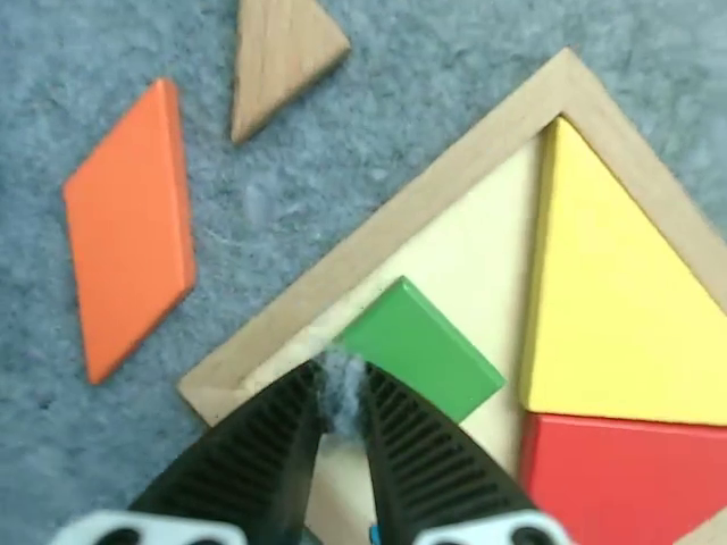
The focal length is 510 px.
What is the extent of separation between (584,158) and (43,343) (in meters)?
0.129

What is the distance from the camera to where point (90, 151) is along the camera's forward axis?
114mm

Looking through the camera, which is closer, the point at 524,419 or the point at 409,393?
the point at 409,393

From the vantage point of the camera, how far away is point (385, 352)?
4.83 inches

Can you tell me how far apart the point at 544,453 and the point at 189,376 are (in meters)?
0.088

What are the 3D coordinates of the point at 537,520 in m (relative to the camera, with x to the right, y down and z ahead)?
(0.023, 0.036, 0.075)

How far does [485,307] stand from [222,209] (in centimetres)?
6.6

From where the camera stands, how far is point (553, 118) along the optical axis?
11.3 centimetres

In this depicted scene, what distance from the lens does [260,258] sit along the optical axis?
0.119 meters

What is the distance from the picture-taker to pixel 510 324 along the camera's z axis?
0.126 m

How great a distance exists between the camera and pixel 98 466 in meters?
0.127

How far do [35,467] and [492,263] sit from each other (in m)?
0.123

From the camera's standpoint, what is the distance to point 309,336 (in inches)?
4.94

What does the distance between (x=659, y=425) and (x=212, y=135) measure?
125 mm

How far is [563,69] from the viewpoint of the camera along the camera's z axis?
107mm

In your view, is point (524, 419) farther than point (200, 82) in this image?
Yes

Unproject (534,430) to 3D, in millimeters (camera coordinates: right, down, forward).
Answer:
(39, 39, 126)

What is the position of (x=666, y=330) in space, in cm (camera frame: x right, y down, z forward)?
(6.7, 1.3, 11.9)

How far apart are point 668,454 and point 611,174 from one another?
7.0 cm

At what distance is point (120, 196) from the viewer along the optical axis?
0.111m
